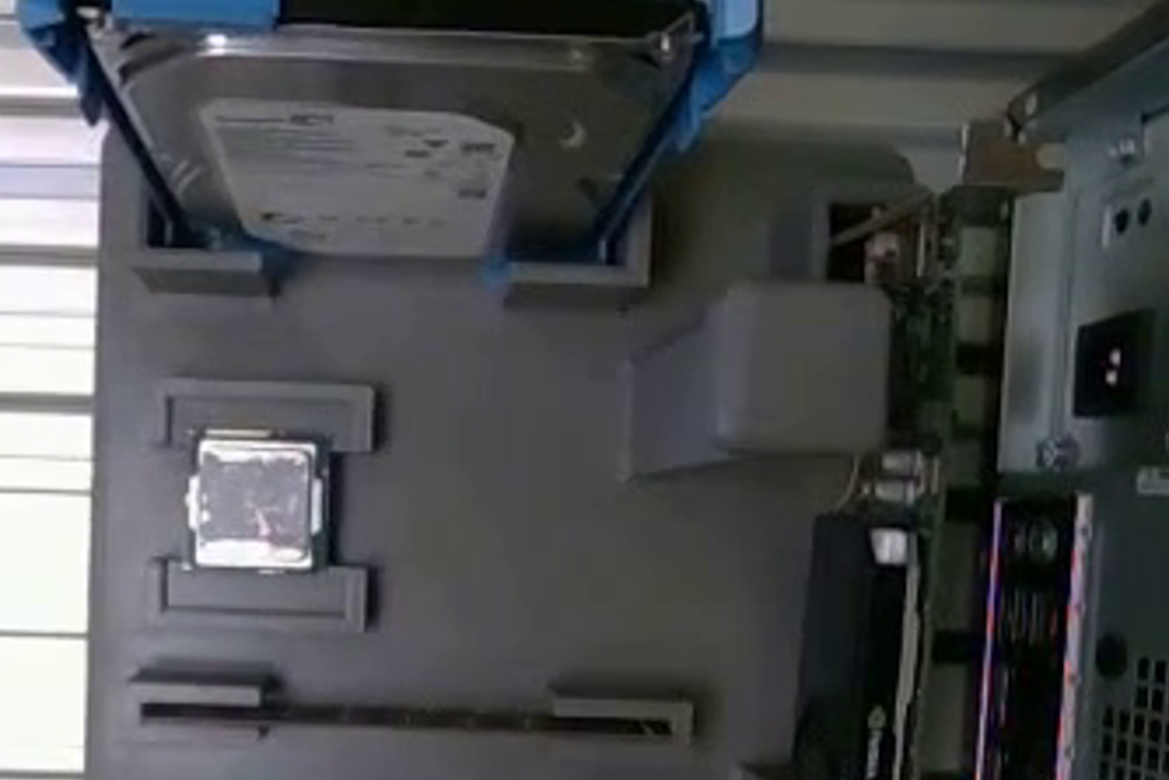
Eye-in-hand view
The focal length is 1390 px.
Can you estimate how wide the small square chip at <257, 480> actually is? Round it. roughly 4 cm
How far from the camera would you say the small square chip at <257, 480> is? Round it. roughly 36 cm
